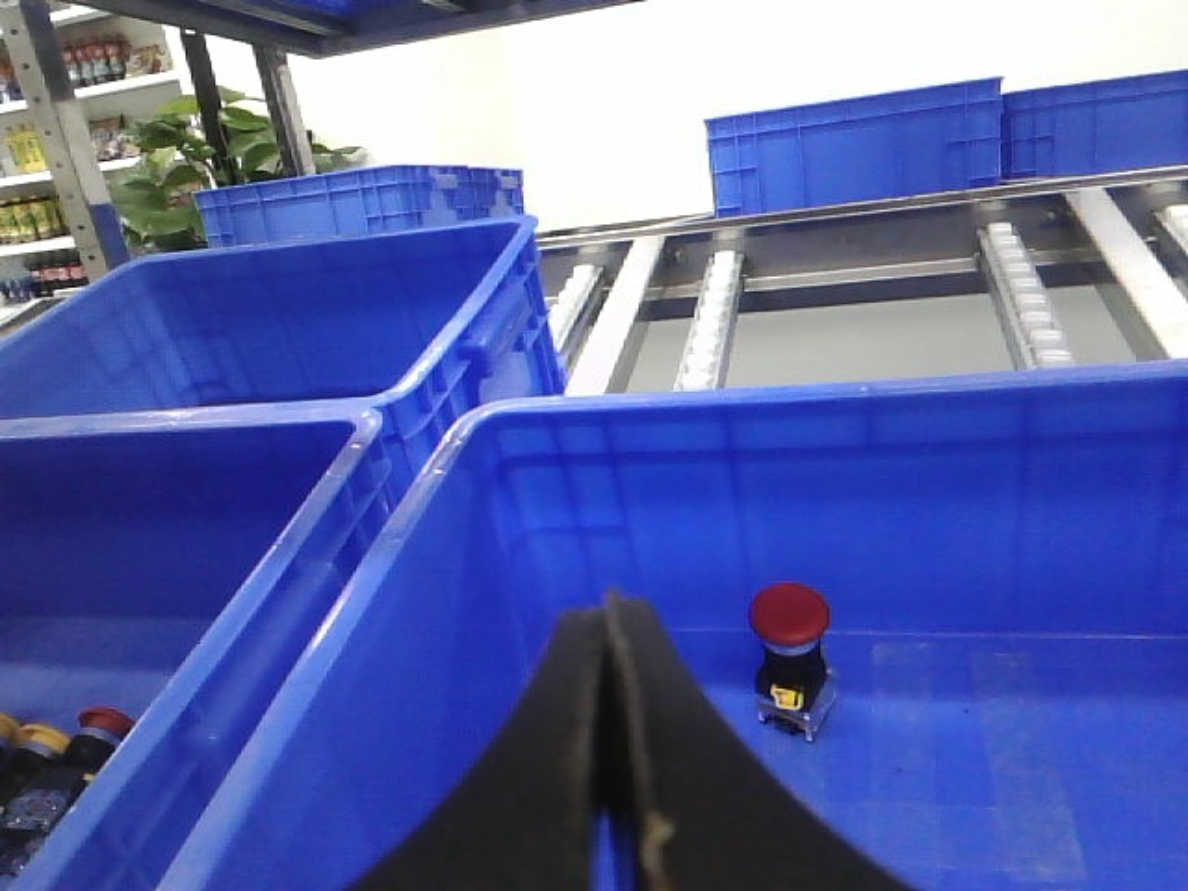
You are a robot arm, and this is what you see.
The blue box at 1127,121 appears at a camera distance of 145.7 centimeters.
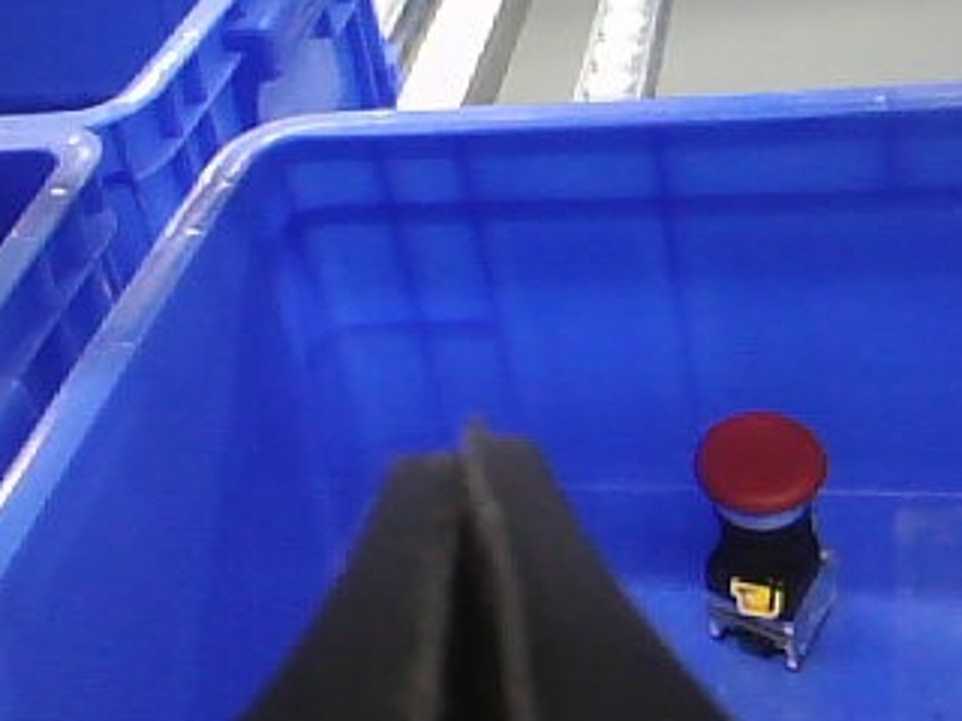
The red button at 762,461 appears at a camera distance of 43.8 centimeters.
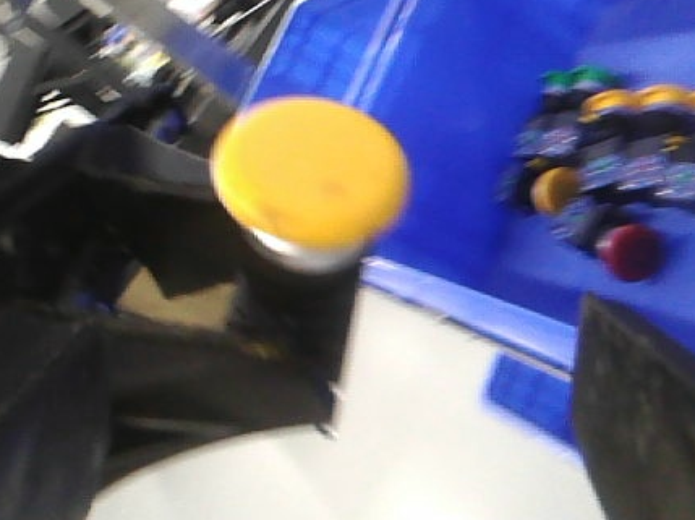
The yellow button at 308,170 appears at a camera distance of 14.6 centimeters.
